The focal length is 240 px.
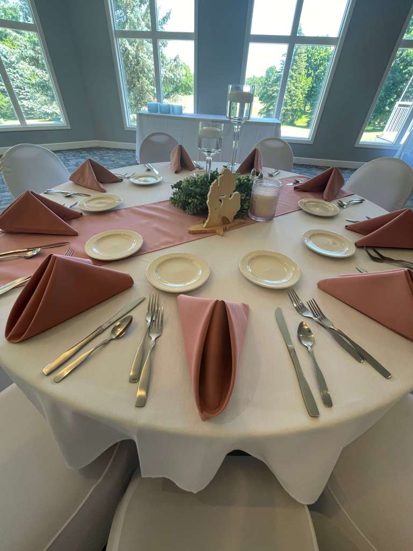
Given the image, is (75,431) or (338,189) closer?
(75,431)

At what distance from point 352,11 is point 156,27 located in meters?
2.82

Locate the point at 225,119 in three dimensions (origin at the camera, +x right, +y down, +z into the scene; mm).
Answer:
(267, -2240, 3420)

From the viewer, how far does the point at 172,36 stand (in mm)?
3713

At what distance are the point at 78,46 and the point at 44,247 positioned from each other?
5197mm

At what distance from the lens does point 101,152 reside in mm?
4520

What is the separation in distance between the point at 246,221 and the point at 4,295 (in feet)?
2.60

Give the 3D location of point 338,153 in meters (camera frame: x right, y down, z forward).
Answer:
(2.32, -2.14, 4.18)

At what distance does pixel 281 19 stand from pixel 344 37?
935 mm

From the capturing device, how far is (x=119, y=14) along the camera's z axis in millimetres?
3750

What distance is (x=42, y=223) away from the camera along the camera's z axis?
77 centimetres

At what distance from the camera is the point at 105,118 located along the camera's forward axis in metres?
4.49

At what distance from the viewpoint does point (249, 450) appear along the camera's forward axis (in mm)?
438

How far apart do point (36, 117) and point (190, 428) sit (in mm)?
5607

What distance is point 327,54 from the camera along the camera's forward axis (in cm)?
354

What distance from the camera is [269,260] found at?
2.33 feet

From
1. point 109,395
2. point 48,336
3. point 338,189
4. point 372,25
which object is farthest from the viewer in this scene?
point 372,25

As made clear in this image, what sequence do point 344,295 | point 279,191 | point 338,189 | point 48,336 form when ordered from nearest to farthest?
point 48,336 < point 344,295 < point 279,191 < point 338,189

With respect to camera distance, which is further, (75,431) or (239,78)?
(239,78)

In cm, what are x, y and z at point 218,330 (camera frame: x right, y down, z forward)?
(2, 10, 44)

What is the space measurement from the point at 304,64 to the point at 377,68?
3.33 ft

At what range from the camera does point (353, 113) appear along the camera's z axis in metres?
3.79
